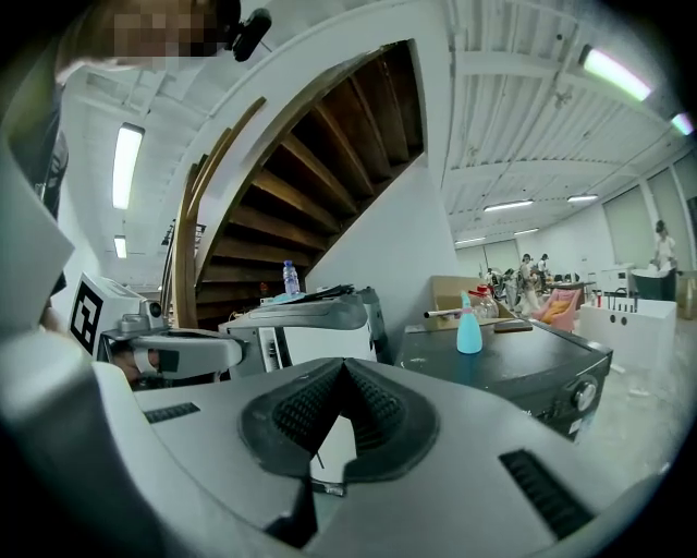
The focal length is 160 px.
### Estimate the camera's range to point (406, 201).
1.71m

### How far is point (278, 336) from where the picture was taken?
0.56m

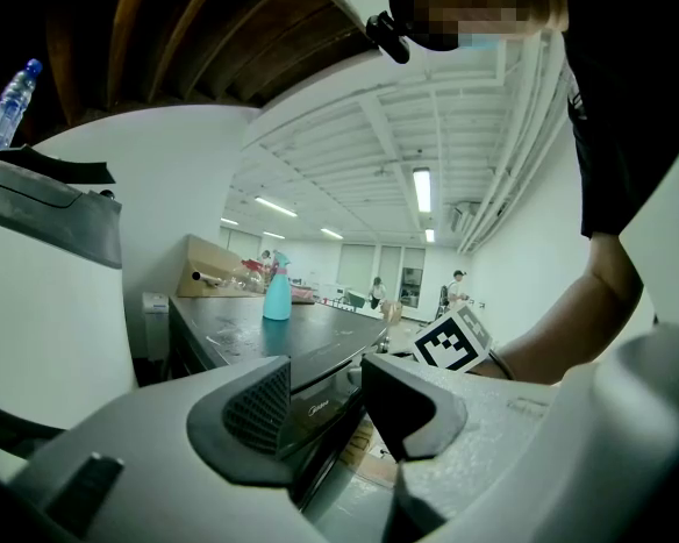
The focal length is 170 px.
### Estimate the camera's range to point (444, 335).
0.18m

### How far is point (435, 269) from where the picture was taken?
4.66m

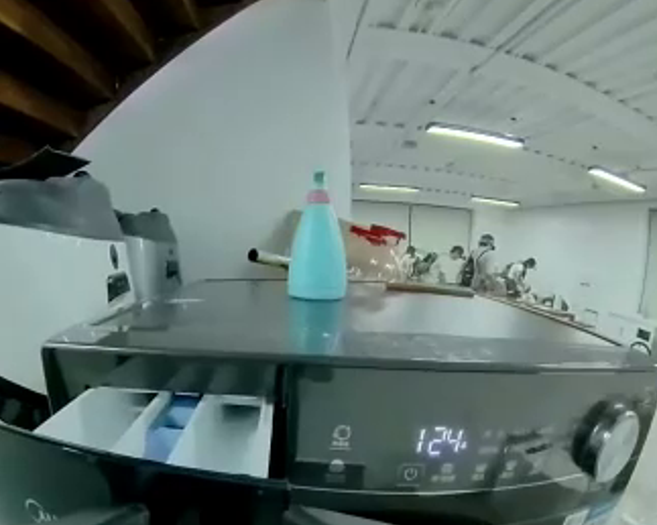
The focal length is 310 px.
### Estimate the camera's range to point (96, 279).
0.46m

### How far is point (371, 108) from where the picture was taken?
3.86m

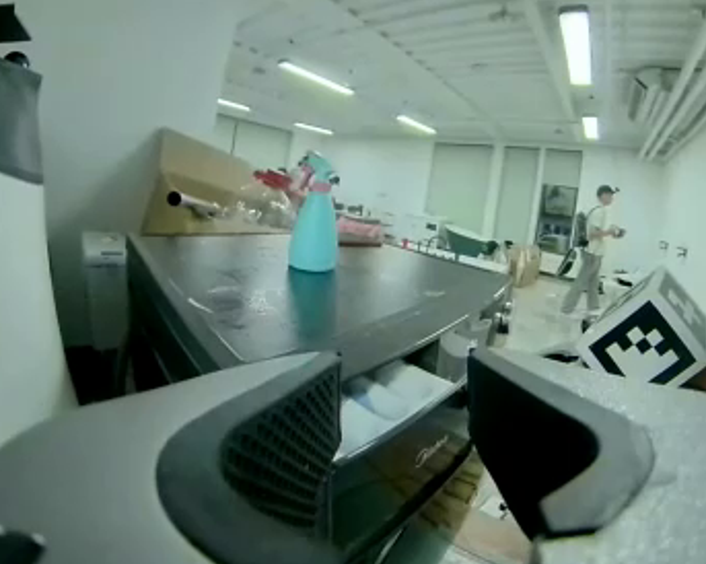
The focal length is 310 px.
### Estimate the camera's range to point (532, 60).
2.26m

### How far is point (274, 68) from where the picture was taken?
3.63m

